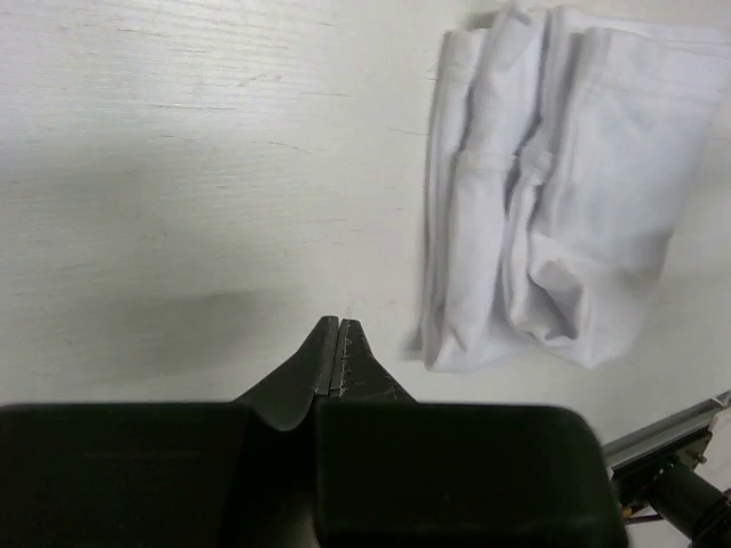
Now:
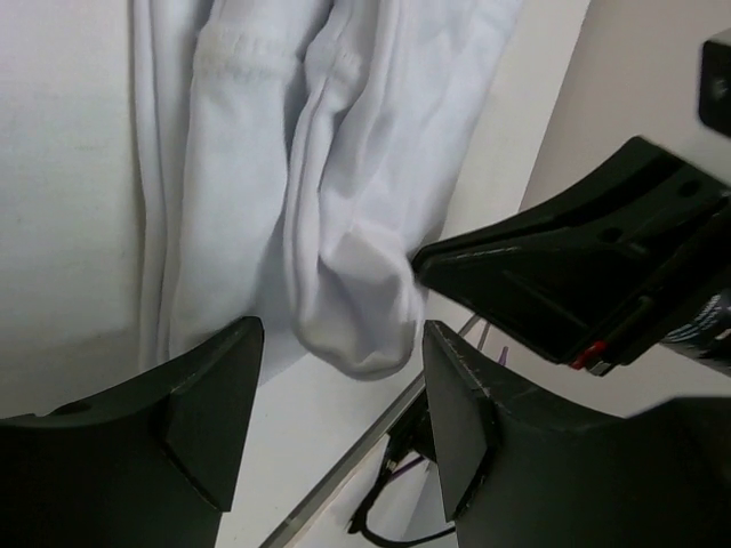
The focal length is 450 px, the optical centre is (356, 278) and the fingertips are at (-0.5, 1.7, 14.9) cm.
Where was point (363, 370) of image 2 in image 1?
[553, 346]
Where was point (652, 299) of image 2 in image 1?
out of view
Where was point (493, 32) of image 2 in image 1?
[694, 106]
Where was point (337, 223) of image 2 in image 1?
[541, 253]
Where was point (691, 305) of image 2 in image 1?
out of view
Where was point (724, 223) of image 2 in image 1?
out of view
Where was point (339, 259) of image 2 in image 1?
[542, 276]
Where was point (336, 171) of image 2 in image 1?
[540, 221]
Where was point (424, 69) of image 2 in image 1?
[612, 150]
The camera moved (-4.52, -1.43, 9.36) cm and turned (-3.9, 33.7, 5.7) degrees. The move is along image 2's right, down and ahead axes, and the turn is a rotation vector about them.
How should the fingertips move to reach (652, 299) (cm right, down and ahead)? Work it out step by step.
Match in image 1: out of view, so can't triangulate
Estimated depth ≈ 19.0 cm
Right of the camera ≈ 12.7 cm
Down from the camera ≈ 0.9 cm
Offset = (right, down, depth) - fingertips = (12.7, 0.9, 19.0) - (-0.5, 1.7, 14.9) = (13.2, -0.8, 4.1) cm
Between the fingers? no
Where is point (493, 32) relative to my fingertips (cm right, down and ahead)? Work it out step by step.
Match in image 1: (694, 106)
Lens distortion: small
Corrected for the turn = (694, 106) rotated by (3.9, -33.7, -5.7) degrees = (370, 92)
Parallax in x = 370 - 493 = -123 px
Pixels from centre = 370 - 356 = 14 px
Depth = (focal length × move right - pixels from centre × move ahead) / parallax = (450 × (-4.52) - 14 × 9.36) / (-123) = (-2034 - 131.04) / (-123) = -2165.04 / (-123) = 17.6 cm
Right of the camera = (x - centre x) × depth / focal length = (493 - 356) × 17.6 / 450 = 5.4 cm
Down from the camera = (y - centre y) × depth / focal length = (32 - 278) × 17.6 / 450 = -9.6 cm
Offset = (right, down, depth) - fingertips = (5.4, -9.6, 17.6) - (-0.5, 1.7, 14.9) = (5.9, -11.3, 2.7) cm
Between the fingers? no
